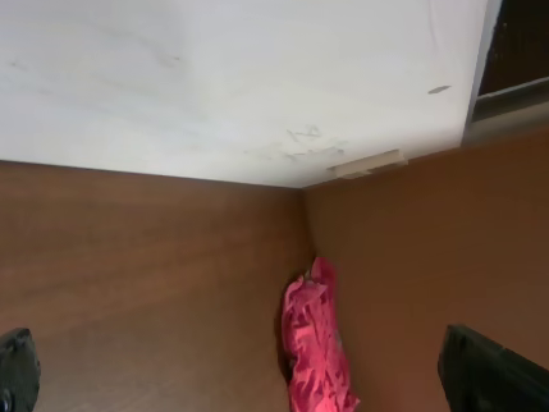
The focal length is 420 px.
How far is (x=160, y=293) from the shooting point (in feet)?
1.542

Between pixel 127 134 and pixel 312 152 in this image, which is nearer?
pixel 127 134

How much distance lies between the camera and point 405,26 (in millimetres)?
258

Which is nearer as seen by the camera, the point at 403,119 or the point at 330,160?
the point at 403,119

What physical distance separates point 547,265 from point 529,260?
0.100 feet

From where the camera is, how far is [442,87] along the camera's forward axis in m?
0.411

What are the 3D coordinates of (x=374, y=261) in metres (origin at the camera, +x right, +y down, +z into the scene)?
(0.224, 0.126, 0.965)

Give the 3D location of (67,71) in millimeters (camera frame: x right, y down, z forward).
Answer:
(-110, -71, 210)

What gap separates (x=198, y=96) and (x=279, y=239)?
56.4 cm

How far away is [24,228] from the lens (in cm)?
33.1

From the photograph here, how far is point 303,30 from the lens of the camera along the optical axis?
232mm

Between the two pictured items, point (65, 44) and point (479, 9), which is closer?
point (65, 44)

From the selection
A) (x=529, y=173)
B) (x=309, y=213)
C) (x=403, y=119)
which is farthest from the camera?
(x=309, y=213)

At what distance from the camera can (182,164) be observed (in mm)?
473

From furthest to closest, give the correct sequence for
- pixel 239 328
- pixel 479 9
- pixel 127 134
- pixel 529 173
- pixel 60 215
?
pixel 529 173
pixel 239 328
pixel 60 215
pixel 127 134
pixel 479 9

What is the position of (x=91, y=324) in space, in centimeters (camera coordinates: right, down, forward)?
(-17.0, 11.0, 37.2)

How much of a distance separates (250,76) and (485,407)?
23.5 centimetres

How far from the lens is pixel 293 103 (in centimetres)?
35.1

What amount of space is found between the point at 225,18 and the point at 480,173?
82.2 cm

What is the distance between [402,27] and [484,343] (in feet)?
0.737

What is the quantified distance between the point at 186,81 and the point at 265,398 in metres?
0.536

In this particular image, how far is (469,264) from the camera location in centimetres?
89.2

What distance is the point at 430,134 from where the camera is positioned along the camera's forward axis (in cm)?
65.1
